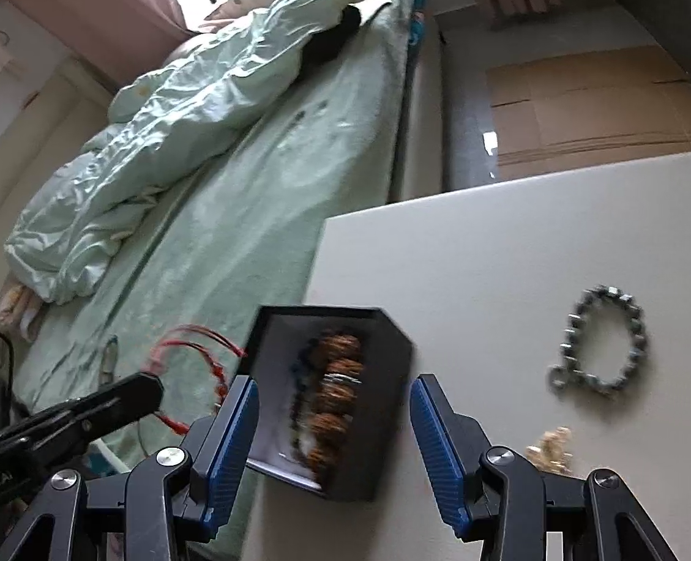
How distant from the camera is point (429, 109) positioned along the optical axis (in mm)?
821

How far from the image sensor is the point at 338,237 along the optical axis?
0.358 meters

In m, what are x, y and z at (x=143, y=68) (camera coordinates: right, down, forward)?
(-1.127, -1.212, 1.669)

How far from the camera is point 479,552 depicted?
16.1cm

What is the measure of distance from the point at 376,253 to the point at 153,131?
735 mm

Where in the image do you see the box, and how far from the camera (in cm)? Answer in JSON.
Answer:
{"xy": [390, 407], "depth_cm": 22.6}

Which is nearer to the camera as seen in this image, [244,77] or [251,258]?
[251,258]

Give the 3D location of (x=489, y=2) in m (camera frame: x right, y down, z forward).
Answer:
(0.571, -1.086, 1.097)

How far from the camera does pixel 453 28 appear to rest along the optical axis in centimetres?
134.8

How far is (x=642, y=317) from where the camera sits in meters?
0.178

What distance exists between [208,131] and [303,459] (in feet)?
2.012

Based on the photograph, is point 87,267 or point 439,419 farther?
point 87,267

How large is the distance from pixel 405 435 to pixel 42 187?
1518 mm

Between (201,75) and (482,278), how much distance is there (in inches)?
43.71

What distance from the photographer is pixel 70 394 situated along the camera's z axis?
550 mm

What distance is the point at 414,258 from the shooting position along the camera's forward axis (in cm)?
29.8

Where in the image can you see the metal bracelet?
(601, 342)

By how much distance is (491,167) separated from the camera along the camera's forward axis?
88.2 centimetres

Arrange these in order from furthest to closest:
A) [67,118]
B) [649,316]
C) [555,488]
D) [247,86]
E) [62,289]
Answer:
[67,118] > [62,289] > [247,86] > [649,316] > [555,488]
